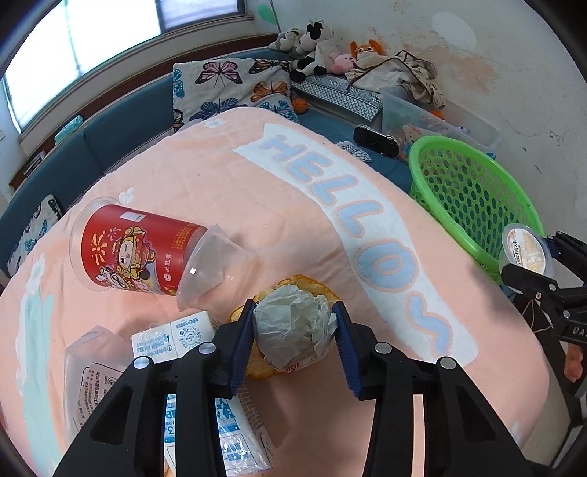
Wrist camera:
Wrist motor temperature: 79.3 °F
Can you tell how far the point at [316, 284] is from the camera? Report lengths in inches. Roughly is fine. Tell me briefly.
It's 6 inches away.
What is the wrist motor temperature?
The wrist motor temperature is 79.3 °F.
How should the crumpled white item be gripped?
Close the jaws gently around its middle, since it looks light and easily squashed.
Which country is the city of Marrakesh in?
Morocco
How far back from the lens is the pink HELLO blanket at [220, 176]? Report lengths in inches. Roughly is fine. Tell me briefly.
It's 10 inches away.
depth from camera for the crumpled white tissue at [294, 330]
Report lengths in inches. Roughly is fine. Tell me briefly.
It's about 4 inches away.
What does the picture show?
A black gripper reaches for a crumpled white item on a pink surface that also holds a red cartoon container, a white and blue carton, clear plastic cups and a green basket, with cushions and soft toys behind.
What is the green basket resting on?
The green basket is resting on the edge of the pink surface with lettering.
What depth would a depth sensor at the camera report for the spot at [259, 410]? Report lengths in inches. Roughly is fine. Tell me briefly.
5 inches from the camera.
